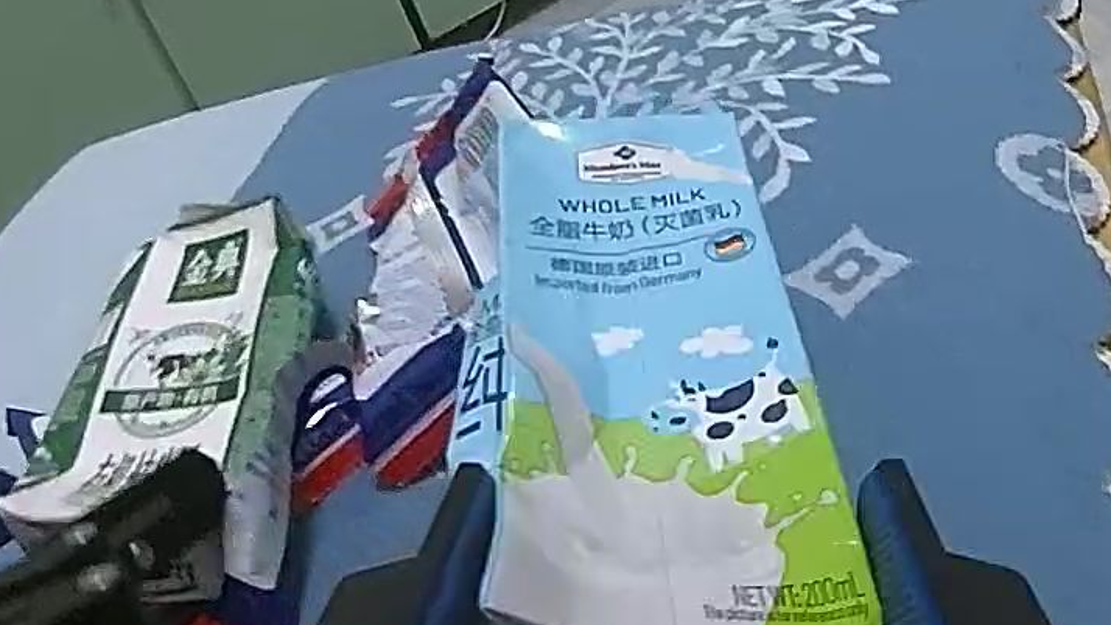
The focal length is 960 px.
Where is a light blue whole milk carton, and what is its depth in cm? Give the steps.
Position in the image: (662, 394)
Edges: (452, 437), (817, 394)
Span in the image = sqrt((817 - 452)^2 + (437 - 394)^2) = 368 px
Real span: about 5.2 cm
Distance = focal length * real span / span in the image = 960 * 5.2 / 368 = 13.6 cm
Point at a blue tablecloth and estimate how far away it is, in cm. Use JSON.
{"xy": [926, 145], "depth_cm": 26.2}
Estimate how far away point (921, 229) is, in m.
0.236
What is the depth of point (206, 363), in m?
0.239
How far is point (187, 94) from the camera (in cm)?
145.9
